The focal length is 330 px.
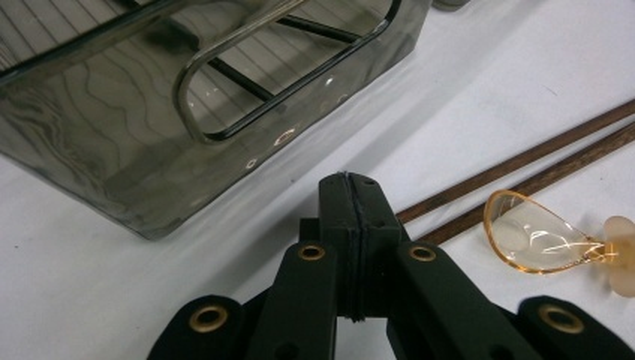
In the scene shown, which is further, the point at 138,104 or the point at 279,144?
the point at 279,144

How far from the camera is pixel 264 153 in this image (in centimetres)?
12.7

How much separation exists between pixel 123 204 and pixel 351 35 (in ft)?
0.42

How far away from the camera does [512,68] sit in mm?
160

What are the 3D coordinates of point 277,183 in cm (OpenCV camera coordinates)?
(-1.6, 0.1, 13.0)

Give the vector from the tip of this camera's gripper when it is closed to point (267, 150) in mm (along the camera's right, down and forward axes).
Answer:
(-29, -19, 13)

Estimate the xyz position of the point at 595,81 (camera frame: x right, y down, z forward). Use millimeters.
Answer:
(135, -48, 157)

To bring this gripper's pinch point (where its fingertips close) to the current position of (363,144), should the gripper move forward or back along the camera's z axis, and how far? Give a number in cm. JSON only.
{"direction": "forward", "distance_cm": 2.5}

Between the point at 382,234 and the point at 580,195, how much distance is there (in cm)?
10.9

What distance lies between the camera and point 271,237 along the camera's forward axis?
12.1 centimetres

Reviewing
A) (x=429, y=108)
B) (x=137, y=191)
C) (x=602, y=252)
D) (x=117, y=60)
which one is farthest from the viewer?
(x=429, y=108)

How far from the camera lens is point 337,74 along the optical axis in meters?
0.12

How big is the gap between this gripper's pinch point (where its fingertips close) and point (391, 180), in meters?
0.03

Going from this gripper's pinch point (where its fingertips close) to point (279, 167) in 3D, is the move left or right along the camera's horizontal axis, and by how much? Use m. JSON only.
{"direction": "left", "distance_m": 0.025}

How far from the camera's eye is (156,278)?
0.371 feet

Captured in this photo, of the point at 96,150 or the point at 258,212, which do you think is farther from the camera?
the point at 258,212

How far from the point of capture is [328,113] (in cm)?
14.3

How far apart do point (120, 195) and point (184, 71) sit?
0.133ft

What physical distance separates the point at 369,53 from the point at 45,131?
0.352ft

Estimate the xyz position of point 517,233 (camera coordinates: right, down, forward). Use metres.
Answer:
(0.077, 0.020, 0.124)

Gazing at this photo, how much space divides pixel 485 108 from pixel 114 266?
16.6 cm

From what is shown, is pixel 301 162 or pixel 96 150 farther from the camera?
pixel 301 162

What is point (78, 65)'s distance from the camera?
0.185 feet

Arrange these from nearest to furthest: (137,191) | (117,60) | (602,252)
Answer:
(117,60)
(137,191)
(602,252)

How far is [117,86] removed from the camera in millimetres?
64

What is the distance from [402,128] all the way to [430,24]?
6.9 cm

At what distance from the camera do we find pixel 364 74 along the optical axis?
0.14 meters
